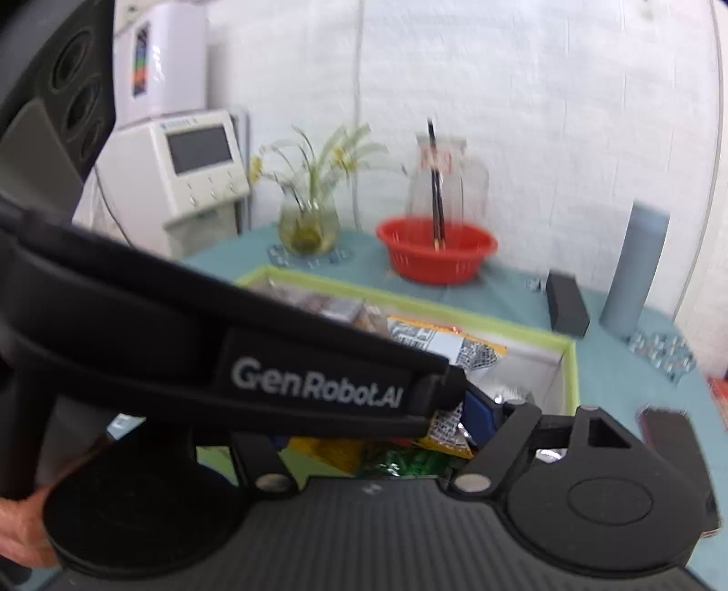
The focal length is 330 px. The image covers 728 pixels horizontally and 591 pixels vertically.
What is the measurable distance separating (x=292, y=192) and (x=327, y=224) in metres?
0.09

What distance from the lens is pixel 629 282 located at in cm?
36.1

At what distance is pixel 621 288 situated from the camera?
1.231 feet

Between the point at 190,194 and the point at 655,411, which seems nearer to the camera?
the point at 655,411

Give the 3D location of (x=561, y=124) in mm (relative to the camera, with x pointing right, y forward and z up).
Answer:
(300, 429, 284)

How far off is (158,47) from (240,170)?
37.2cm

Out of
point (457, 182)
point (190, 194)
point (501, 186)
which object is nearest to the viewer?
point (457, 182)

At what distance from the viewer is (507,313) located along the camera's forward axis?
0.43 metres

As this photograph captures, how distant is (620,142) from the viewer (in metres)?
0.39

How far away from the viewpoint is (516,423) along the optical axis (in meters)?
0.08

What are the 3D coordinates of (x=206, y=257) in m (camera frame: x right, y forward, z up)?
(-0.307, 0.564, 0.081)

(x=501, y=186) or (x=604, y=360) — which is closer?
(x=604, y=360)

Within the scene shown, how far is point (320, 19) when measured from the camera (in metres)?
0.50

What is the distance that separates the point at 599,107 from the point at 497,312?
1.244 ft

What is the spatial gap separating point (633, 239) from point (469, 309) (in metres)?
0.25

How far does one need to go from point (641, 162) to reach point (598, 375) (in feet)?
1.19

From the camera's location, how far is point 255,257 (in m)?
0.57

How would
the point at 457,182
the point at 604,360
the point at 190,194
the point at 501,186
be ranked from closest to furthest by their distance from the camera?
the point at 604,360, the point at 457,182, the point at 501,186, the point at 190,194

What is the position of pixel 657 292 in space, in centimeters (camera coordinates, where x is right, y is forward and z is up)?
(50.8, 45.2, 1.8)

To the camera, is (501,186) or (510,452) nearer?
(510,452)

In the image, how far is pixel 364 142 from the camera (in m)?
0.60

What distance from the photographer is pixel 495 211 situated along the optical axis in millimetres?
548

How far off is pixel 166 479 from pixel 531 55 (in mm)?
626
